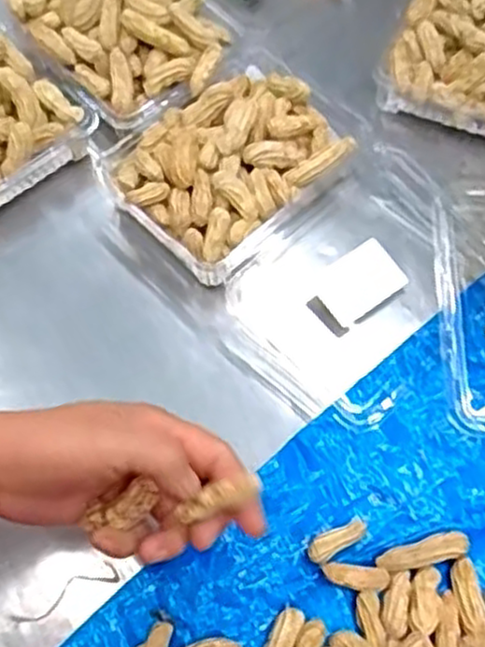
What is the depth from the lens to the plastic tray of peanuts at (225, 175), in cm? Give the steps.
Edges: (149, 232), (306, 85)
True size parallel to the image plane: about 15.1 cm
Size in the image = sqrt((306 - 149)^2 + (232 - 85)^2) = 215 px
Focal length: about 730 px
Depth = focal length * true size / size in the image = 730 * 15.1 / 215 = 51.3 cm
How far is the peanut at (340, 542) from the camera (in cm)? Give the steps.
Edges: (309, 558), (363, 522)
True size parallel to the image plane: about 3.8 cm
Size in the image = sqrt((363 - 309)^2 + (558 - 522)^2) = 65 px
Depth = focal length * true size / size in the image = 730 * 3.8 / 65 = 42.7 cm
